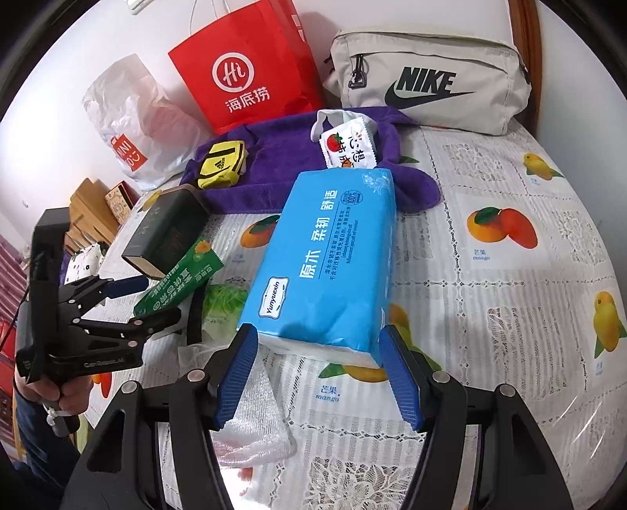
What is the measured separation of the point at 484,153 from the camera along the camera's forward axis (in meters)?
0.25

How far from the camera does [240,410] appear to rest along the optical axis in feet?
0.54

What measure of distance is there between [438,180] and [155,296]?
33.4 cm

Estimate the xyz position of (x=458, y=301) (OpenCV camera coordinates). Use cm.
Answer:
(11.0, 2.7, 16.7)

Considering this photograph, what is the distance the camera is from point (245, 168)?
34.9 cm

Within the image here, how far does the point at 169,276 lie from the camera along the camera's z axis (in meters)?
0.21

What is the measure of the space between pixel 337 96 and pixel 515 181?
0.34 m

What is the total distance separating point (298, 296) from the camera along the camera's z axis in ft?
0.47

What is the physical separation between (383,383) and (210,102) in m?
0.53

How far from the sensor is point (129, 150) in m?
0.35

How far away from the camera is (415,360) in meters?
0.08

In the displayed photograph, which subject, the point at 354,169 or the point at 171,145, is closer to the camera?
the point at 354,169

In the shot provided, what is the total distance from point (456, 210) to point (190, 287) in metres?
0.28

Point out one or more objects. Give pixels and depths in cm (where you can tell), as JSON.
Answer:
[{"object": "white strawberry packet", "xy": [349, 149], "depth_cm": 24.8}, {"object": "red paper bag", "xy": [243, 63]}, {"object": "yellow pouch", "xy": [221, 165], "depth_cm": 34.6}, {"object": "blue tissue pack", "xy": [329, 267], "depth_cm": 14.7}, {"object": "purple towel", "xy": [290, 165], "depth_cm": 32.6}, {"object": "grey Nike bag", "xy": [431, 79], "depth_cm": 24.6}]

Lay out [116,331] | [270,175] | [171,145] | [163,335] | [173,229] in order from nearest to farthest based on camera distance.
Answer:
[116,331] < [163,335] < [173,229] < [270,175] < [171,145]

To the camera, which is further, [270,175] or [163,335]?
[270,175]

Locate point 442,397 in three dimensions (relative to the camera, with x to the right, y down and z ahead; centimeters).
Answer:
(4.0, 4.2, 6.3)

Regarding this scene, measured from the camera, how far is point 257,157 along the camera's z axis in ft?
1.19
